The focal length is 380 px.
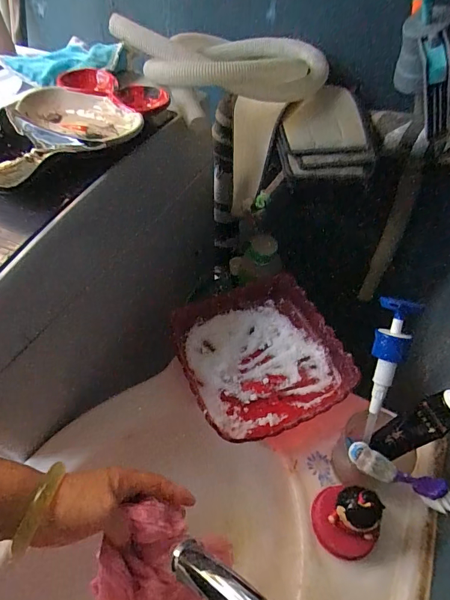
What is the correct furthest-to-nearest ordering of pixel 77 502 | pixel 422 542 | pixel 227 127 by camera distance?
1. pixel 227 127
2. pixel 422 542
3. pixel 77 502

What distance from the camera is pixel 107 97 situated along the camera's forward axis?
0.50 metres

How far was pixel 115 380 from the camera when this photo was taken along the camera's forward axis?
1.635ft

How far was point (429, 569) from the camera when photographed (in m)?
0.37

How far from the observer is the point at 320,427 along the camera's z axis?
1.597 ft

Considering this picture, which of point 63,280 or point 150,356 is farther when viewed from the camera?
point 150,356

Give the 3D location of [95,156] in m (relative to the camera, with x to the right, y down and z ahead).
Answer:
(-0.143, -0.159, 0.420)

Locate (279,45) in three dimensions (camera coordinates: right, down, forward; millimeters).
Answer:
(88, -410, 611)

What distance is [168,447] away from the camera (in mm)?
465

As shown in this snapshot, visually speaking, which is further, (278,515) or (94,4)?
(94,4)

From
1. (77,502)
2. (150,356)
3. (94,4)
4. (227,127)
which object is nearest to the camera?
(77,502)

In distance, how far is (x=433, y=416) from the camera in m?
0.37

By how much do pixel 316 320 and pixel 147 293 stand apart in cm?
24.4

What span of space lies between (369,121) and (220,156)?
276 mm

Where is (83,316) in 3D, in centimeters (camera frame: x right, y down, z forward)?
(-16.6, 1.9, 44.4)

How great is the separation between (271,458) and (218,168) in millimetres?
563

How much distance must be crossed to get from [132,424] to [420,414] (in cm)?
33.0

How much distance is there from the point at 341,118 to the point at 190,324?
403 millimetres

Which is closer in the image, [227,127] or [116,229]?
[116,229]

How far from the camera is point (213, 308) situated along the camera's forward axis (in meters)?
0.57

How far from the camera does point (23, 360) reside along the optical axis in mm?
417

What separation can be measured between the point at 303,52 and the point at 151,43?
231mm

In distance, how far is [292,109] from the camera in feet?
1.86
